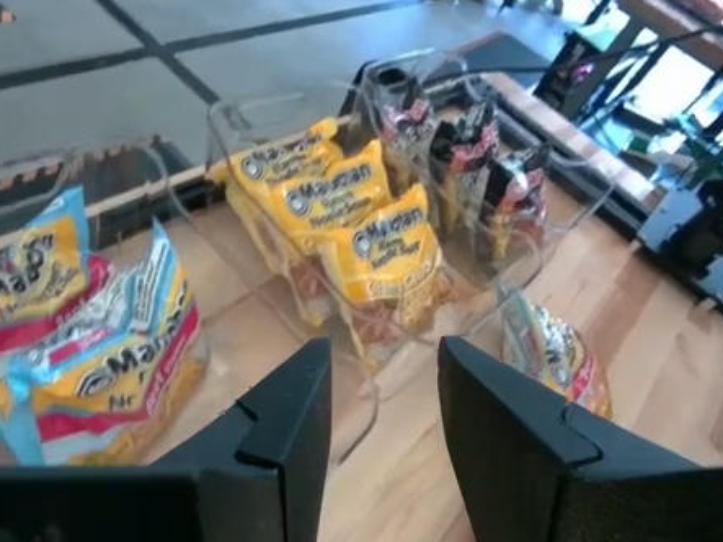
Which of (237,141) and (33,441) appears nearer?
(33,441)

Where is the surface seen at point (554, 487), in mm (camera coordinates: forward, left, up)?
(62, -22, -25)

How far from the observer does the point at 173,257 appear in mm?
298

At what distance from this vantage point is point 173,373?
0.991 feet

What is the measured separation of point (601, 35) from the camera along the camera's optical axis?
92.38 inches

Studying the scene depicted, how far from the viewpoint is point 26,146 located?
1347 mm

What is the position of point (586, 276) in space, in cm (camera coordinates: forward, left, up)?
(62.1, -25.8, -0.6)

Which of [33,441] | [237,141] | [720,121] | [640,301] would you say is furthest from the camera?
[720,121]

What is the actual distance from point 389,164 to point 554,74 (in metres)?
2.198

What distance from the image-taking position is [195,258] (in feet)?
1.423

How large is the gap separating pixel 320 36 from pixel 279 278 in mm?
2081

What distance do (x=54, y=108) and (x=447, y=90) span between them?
131.5 centimetres

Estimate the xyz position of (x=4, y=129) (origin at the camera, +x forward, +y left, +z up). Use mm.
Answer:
(1354, 959, 379)

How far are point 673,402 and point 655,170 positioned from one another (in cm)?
215.9

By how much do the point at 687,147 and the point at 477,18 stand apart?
1.345 m

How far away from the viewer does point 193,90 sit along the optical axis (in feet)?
5.663

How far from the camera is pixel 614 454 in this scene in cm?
6.2

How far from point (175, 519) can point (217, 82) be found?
1.948 meters

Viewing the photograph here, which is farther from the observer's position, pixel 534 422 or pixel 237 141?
pixel 237 141

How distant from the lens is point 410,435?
40.3 centimetres

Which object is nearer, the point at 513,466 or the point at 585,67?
the point at 513,466

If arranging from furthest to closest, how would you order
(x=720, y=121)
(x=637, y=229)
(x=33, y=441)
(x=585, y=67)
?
(x=720, y=121) > (x=585, y=67) > (x=637, y=229) > (x=33, y=441)

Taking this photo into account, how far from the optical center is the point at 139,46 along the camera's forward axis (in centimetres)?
178.0
